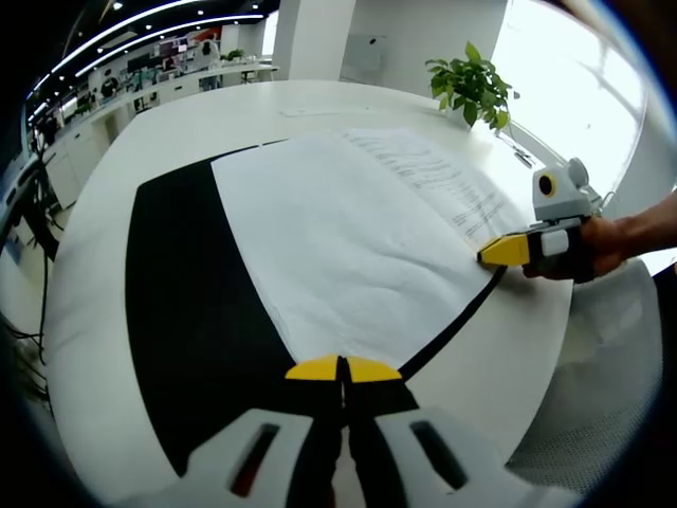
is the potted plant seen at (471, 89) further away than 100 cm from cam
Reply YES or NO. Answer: NO.
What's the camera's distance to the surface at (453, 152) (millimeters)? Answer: ~401 mm.
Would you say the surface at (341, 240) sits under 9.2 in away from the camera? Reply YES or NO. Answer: YES.
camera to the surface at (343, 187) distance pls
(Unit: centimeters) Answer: ~22.3 cm.
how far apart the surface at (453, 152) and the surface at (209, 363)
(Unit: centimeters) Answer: ~51.9 cm.
